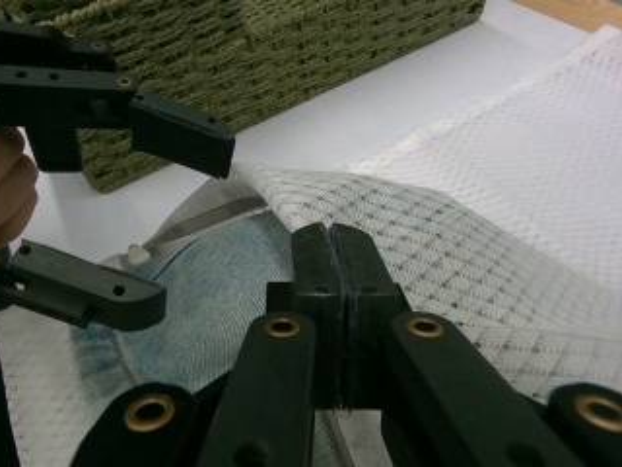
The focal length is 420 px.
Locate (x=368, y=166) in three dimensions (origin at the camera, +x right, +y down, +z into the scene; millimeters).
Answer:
(40, -47, 299)

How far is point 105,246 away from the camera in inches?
11.04

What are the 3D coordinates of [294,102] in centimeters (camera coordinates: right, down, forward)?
(-1.4, -10.7, 34.5)

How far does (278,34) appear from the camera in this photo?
29.8 cm

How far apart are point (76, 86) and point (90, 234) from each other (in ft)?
0.557

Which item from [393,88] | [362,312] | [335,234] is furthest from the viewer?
[393,88]

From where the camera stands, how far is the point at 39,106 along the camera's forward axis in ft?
0.471

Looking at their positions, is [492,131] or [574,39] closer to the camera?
[492,131]

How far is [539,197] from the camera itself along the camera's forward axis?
0.878 ft

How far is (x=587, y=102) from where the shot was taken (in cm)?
31.5

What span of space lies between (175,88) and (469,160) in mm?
206

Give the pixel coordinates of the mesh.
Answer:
[558,166]

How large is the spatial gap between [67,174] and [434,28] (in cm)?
33.1

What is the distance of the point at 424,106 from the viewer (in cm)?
33.2

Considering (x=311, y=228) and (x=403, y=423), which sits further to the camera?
(x=311, y=228)

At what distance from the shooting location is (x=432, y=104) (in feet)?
1.093

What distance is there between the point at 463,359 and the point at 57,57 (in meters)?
0.171

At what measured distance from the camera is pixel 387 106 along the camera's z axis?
337 mm
